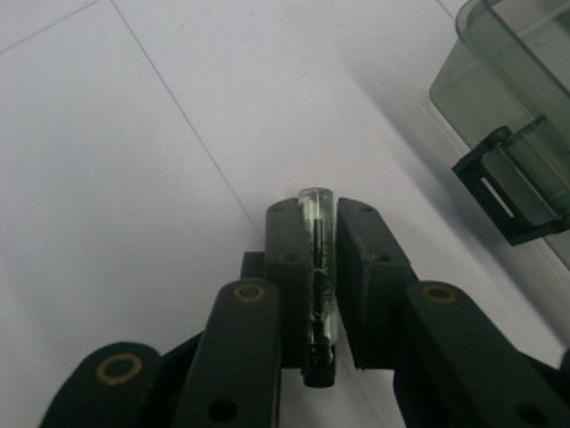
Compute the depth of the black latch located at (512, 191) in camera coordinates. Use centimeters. 9.2
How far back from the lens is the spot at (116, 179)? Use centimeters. 12.0
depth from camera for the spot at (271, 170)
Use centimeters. 11.9
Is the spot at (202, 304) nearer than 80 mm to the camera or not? Nope.
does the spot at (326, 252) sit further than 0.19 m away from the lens Nope.
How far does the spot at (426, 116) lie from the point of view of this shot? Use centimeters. 12.1
